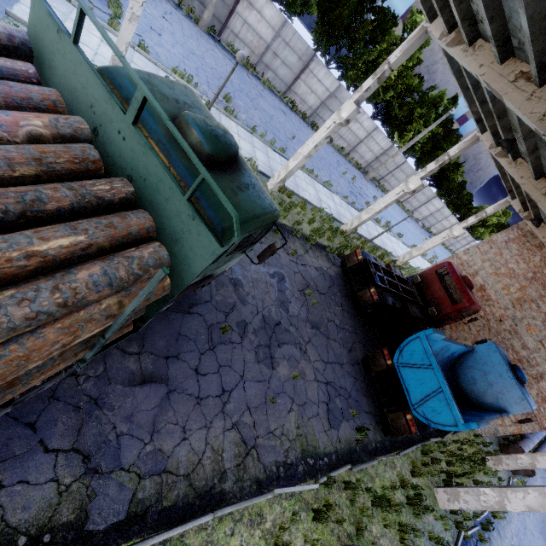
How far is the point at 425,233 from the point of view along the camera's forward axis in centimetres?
3828

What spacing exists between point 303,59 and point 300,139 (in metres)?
5.94

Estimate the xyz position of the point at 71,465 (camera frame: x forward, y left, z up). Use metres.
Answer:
(4.19, 3.10, -2.95)

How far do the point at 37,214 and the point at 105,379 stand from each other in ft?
12.8

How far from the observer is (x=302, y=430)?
747 cm

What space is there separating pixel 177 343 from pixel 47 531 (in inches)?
130

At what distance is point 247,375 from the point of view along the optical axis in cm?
713

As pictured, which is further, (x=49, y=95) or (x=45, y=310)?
(x=49, y=95)

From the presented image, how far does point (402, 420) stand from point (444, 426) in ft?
4.80

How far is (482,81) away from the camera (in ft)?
22.9

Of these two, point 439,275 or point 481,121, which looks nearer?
point 481,121

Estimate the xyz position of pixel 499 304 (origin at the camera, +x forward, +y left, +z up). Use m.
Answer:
(16.31, -13.53, -1.91)

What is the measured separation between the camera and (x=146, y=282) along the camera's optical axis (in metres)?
2.77

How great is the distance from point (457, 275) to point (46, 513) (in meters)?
17.7

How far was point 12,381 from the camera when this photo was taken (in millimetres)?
2293

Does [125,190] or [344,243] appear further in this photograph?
[344,243]

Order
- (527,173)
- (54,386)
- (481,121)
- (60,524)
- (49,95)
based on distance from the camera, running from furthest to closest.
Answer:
(481,121), (527,173), (54,386), (60,524), (49,95)

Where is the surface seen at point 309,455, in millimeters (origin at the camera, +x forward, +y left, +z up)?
(7230, -960, -4824)

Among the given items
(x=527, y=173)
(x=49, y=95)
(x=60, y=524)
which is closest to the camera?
(x=49, y=95)

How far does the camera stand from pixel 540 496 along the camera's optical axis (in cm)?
830

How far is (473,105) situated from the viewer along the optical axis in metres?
10.9

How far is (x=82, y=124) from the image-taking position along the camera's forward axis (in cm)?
277

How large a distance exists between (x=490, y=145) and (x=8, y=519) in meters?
17.6
